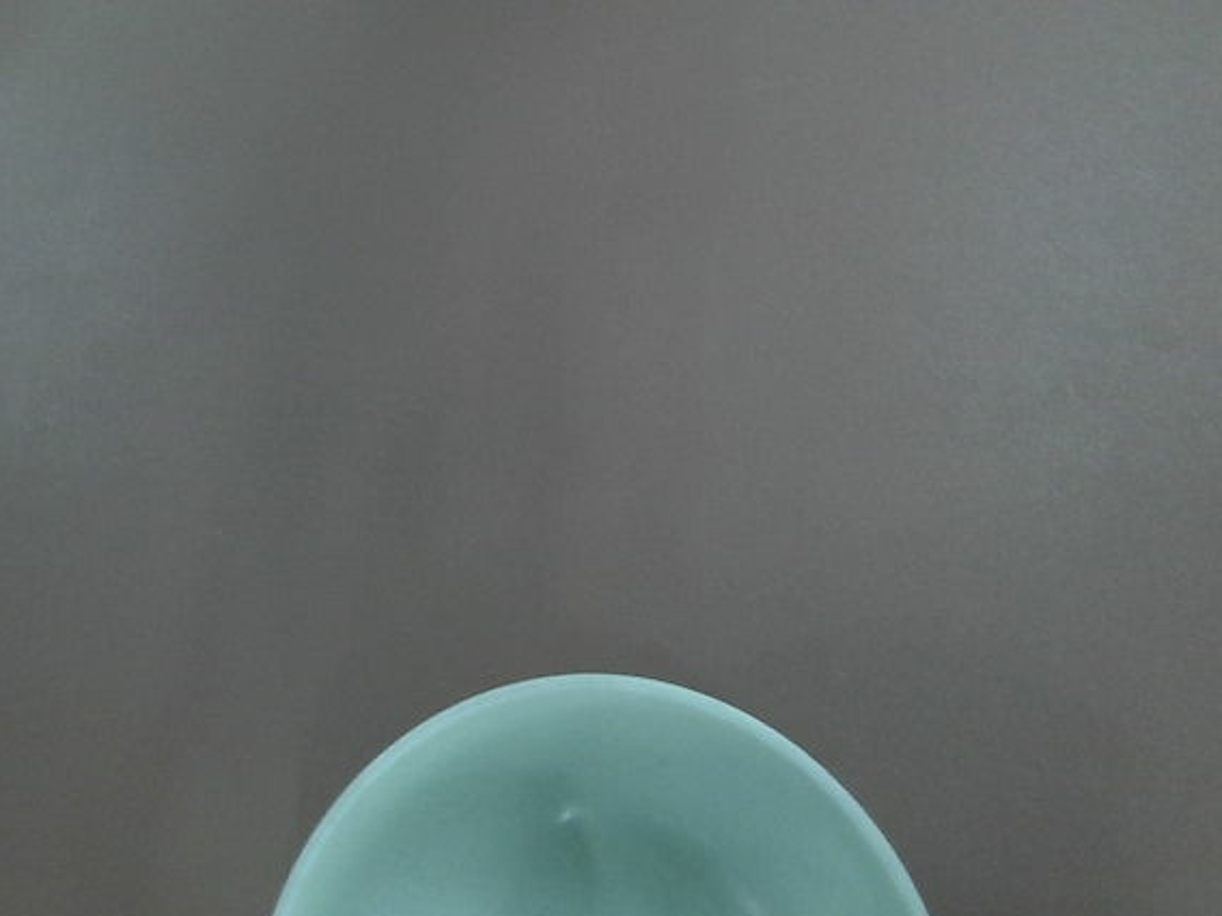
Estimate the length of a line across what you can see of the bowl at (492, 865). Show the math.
Physical size: about 11.8 cm
Edges: (300, 854), (895, 854)
Size in pixels = 895 - 300 = 595 px
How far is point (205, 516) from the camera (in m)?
0.307
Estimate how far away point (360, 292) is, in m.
0.326
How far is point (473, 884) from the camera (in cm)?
23.3
